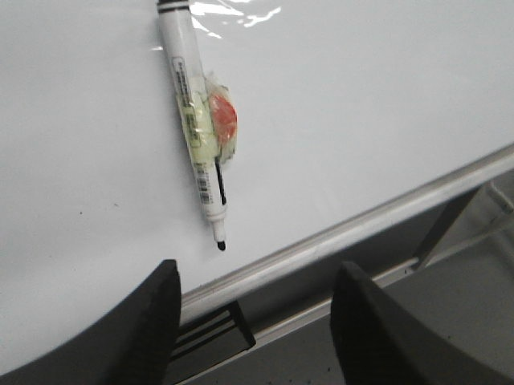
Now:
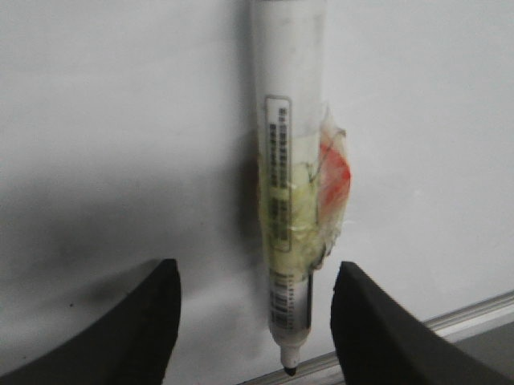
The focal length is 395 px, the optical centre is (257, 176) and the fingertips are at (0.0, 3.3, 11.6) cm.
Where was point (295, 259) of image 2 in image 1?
[204, 151]
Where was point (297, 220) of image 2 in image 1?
[200, 126]
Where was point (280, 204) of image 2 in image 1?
[190, 116]
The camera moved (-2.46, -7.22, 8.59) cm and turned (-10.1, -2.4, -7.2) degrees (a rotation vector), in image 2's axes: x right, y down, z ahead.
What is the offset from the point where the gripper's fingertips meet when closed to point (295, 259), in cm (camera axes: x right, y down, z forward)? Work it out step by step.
In image 1: (204, 151)
Lens distortion: small
Corrected for the turn = (204, 151) rotated by (10.1, 2.4, 7.2) degrees = (228, 74)
Shift in y = 74 - 259 = -185 px
Pixels from centre = 74 - 176 = -102 px
Depth = (focal length × move down - pixels from centre × move ahead) / shift = (395 × (-7.22) - (-102) × 8.59) / (-185) = (-2851.9 - (-876.18)) / (-185) = -1975.72 / (-185) = 10.7 cm
Right of the camera = (x - centre x) × depth / focal length = (295 - 257) × 10.7 / 395 = 1.0 cm
Down from the camera = (y - centre y) × depth / focal length = (259 - 176) × 10.7 / 395 = 2.2 cm
From the fingertips = (right, down, depth) - fingertips = (1.0, 2.2, 10.7) - (0.0, 3.3, 11.6) = (1.0, -1.1, -0.9) cm
Would closing now pinch that exact spot? maybe
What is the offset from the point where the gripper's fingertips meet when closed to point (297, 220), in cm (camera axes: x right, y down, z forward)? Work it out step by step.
In image 1: (200, 126)
Lens distortion: small
Corrected for the turn = (200, 126) rotated by (10.1, 2.4, 7.2) degrees = (226, 47)
Shift in y = 47 - 220 = -173 px
Pixels from centre = 47 - 176 = -129 px
Depth = (focal length × move down - pixels from centre × move ahead) / shift = (395 × (-7.22) - (-129) × 8.59) / (-173) = (-2851.9 - (-1108.11)) / (-173) = -1743.79 / (-173) = 10.1 cm
Right of the camera = (x - centre x) × depth / focal length = (297 - 257) × 10.1 / 395 = 1.0 cm
Down from the camera = (y - centre y) × depth / focal length = (220 - 176) × 10.1 / 395 = 1.1 cm
From the fingertips = (right, down, depth) - fingertips = (1.0, 1.1, 10.1) - (0.0, 3.3, 11.6) = (1.0, -2.2, -1.5) cm
Would closing now pinch that exact spot? no
